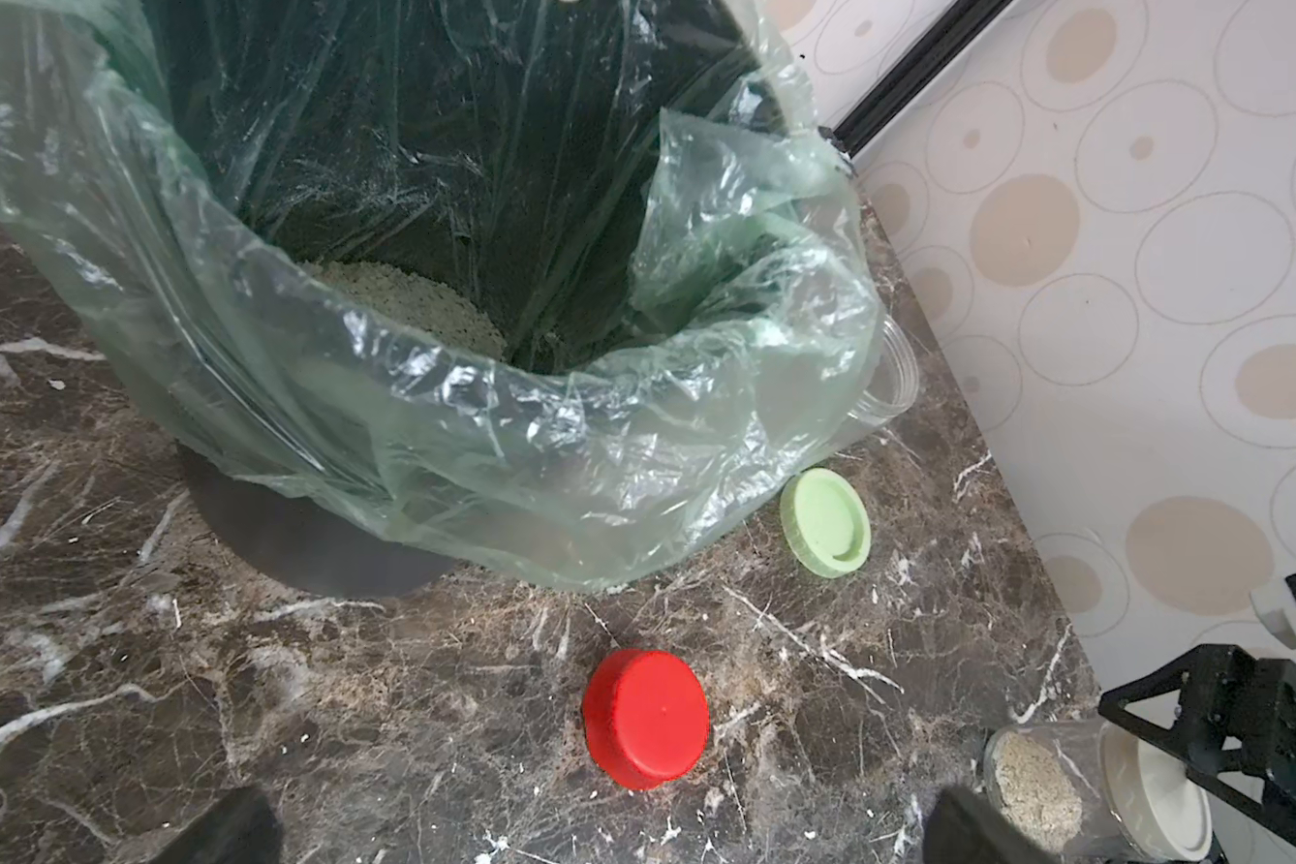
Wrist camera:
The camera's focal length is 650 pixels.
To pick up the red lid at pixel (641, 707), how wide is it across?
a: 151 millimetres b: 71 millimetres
b: 71 millimetres
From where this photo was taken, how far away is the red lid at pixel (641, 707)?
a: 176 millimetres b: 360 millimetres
b: 360 millimetres
